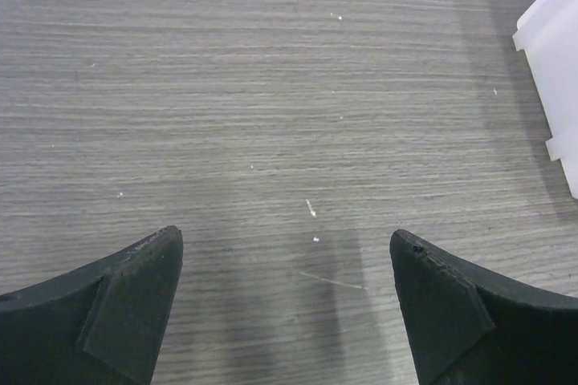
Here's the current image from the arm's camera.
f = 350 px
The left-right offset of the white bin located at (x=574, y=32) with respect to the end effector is 17.4 centimeters to the right.
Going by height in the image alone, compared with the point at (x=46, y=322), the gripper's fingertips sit higher.
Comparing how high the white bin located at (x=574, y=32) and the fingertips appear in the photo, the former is higher.
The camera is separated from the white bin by 20.9 centimeters.
